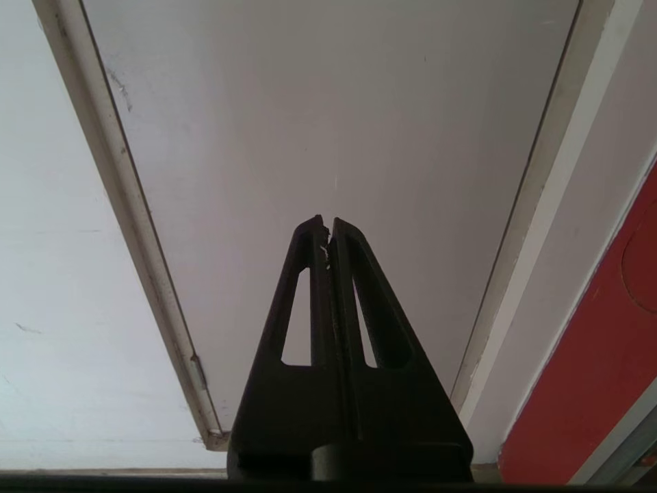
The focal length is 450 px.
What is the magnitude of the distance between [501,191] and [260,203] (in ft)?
1.068

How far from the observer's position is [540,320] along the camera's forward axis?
741 millimetres

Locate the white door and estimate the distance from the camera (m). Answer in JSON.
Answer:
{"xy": [327, 124], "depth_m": 0.545}

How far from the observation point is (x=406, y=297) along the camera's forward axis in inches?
29.51

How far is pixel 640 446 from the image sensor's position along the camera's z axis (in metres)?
0.633

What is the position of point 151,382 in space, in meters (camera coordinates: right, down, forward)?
(-0.341, 0.263, 0.834)

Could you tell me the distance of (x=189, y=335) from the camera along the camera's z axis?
790 mm

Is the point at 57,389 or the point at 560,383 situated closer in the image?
the point at 560,383

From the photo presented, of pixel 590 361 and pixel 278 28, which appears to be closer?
pixel 278 28

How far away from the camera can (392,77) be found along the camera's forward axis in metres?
0.513

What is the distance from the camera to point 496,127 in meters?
0.561

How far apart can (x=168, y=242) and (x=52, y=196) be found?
16.6 cm

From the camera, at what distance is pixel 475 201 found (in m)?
0.631

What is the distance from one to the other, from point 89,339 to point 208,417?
0.357 metres

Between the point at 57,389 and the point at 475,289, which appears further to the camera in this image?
the point at 57,389

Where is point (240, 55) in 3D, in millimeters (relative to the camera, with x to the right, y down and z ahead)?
(-96, -209, 485)

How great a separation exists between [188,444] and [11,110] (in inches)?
31.75

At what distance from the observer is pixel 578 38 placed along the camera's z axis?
502mm
